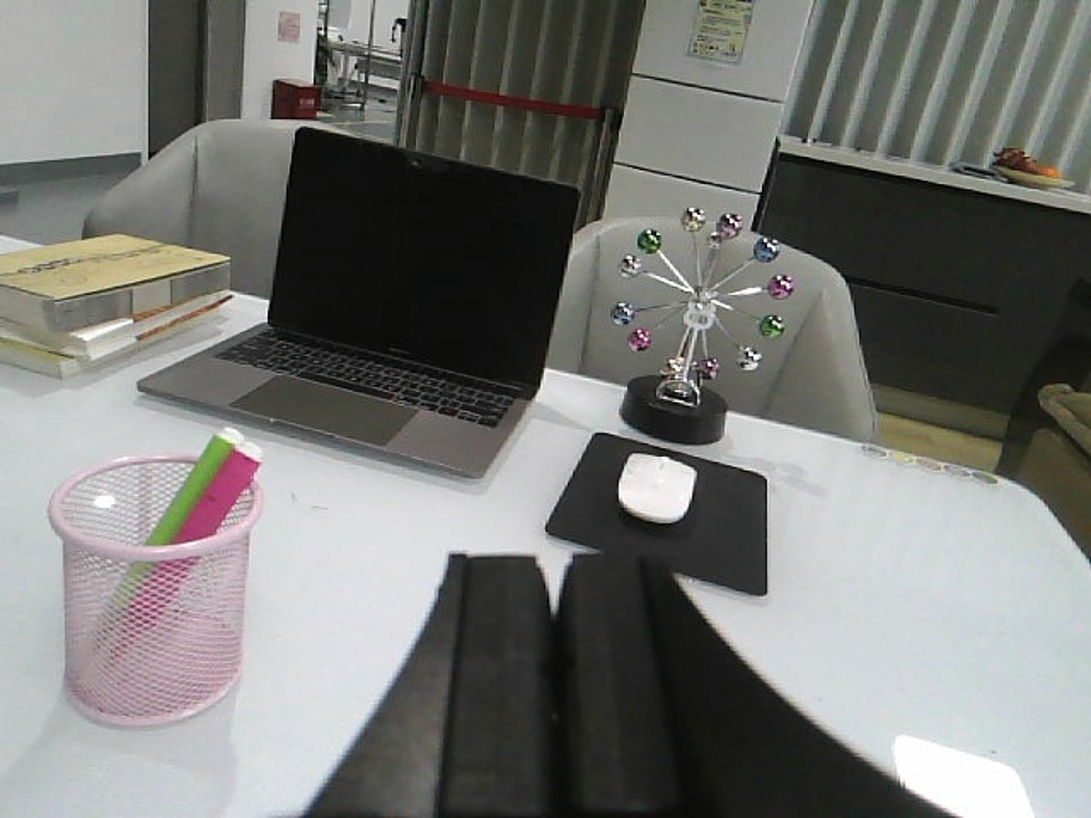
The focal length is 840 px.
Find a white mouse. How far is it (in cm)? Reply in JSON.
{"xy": [653, 484], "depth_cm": 66.2}
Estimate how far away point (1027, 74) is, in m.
3.43
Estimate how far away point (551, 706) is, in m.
0.09
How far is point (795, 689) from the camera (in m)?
0.50
